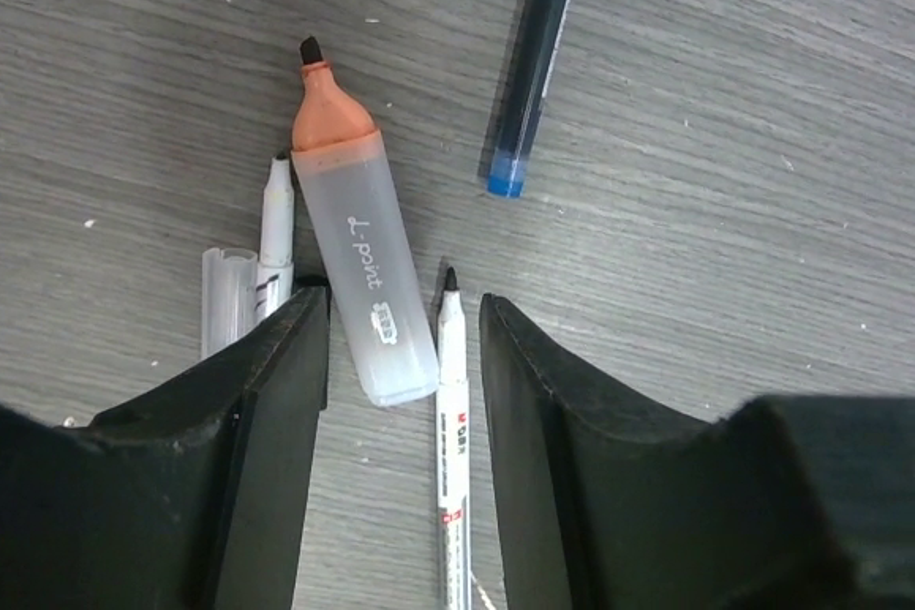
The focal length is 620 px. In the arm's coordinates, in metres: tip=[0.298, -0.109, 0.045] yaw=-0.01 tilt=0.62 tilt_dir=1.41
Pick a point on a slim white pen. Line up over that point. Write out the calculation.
Slim white pen: at (452, 389)
Spot straight below the gripper: (394, 278)
Error right in the picture ~ 0.018 m
Error up in the picture ~ -0.039 m
Picture right, in the arm's axes = (cos(yaw), sin(yaw)) = (cos(-0.01), sin(-0.01)) = (1.000, -0.010)
Picture up, in the arm's axes = (-sin(yaw), cos(yaw)) = (0.010, 1.000)
Move = error right * picture right + error up * picture up = 0.018 * (1.000, -0.010) + (-0.039) * (0.010, 1.000) = (0.018, -0.039) m
New position = tip + move = (0.298, -0.109) + (0.018, -0.039) = (0.316, -0.148) m
Length of the move = sqrt(0.018**2 + (-0.039)**2) = 0.043 m
Lined up before moving (within 0.02 m)? 0.043 >= 0.02, so no
